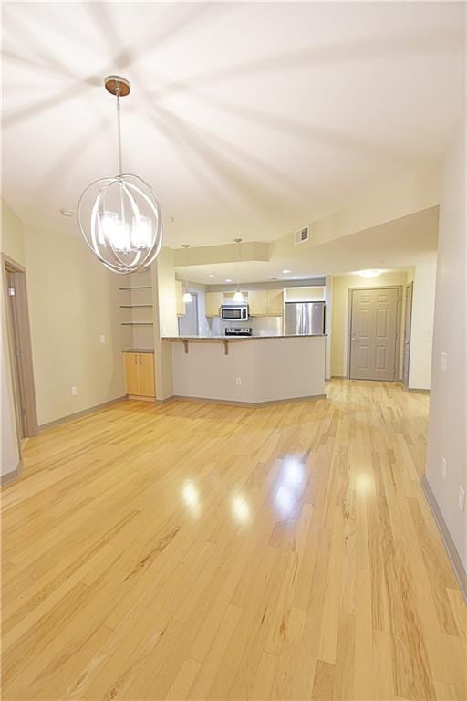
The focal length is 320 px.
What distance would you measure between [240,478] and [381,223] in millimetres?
2782

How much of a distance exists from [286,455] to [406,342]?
431cm

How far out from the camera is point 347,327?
710 centimetres

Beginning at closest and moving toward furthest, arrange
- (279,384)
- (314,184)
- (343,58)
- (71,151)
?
1. (343,58)
2. (71,151)
3. (314,184)
4. (279,384)

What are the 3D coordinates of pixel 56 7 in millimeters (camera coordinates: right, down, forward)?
(-696, -1343, 1241)

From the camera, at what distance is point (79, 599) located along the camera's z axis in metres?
1.65

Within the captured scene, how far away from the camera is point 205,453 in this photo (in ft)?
11.2

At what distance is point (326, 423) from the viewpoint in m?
4.35

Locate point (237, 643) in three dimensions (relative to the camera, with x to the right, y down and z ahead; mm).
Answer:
(18, 1304, 1412)

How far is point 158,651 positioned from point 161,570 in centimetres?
45

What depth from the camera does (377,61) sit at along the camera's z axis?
153cm

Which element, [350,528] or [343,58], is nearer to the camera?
[343,58]

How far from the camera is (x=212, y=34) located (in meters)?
1.38

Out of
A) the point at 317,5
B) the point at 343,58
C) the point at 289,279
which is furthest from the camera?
the point at 289,279

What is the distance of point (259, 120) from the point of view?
2.01m

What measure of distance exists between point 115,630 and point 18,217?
4043 millimetres

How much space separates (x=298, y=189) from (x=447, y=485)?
2.75 metres

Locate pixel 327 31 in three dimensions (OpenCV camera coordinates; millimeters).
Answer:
(408, -1376, 1366)

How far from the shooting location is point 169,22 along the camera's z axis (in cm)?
131

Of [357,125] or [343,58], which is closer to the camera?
[343,58]

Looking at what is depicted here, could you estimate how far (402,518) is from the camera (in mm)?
2266

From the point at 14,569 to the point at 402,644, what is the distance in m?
2.07

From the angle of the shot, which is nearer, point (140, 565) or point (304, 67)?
point (304, 67)
